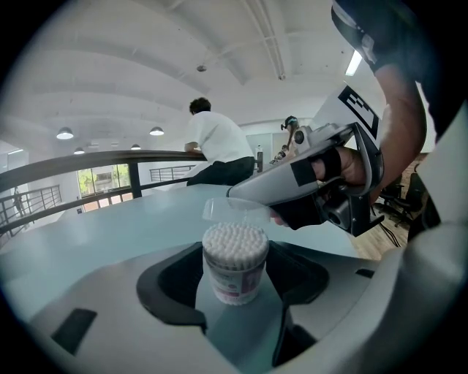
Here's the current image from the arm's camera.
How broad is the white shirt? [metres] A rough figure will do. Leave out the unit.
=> 0.4
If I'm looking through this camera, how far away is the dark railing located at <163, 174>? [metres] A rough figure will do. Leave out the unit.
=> 5.3
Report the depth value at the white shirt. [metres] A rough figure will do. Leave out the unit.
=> 0.9
